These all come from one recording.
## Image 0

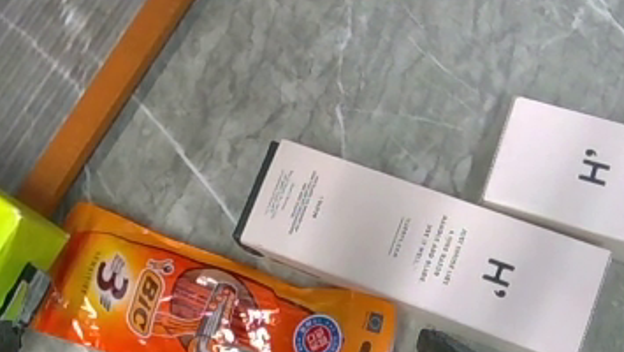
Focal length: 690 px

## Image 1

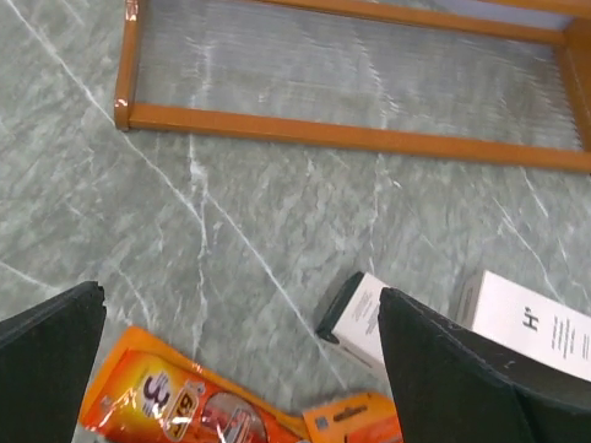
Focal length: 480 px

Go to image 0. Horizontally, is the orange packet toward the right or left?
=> left
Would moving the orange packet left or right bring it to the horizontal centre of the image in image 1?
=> right
